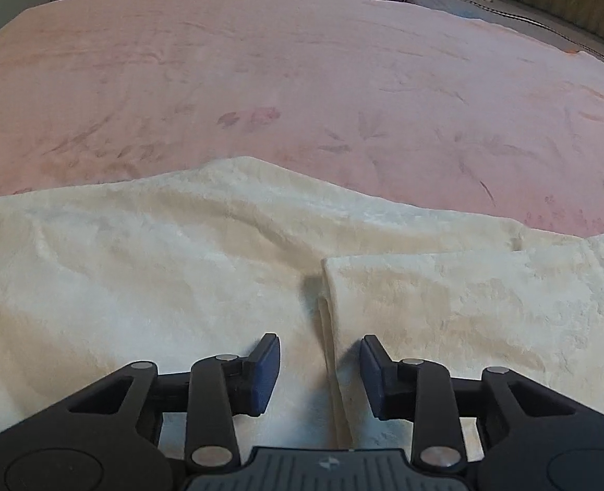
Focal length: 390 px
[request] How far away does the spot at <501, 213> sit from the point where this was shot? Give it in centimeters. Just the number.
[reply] 25.9
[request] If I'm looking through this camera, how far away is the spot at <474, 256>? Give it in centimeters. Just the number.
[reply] 19.7
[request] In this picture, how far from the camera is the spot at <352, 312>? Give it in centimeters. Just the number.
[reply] 16.3
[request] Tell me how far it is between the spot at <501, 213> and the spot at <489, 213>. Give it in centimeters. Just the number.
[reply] 1.1
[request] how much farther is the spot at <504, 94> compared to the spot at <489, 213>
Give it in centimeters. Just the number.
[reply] 13.3
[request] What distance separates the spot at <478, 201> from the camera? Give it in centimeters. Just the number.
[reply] 26.4
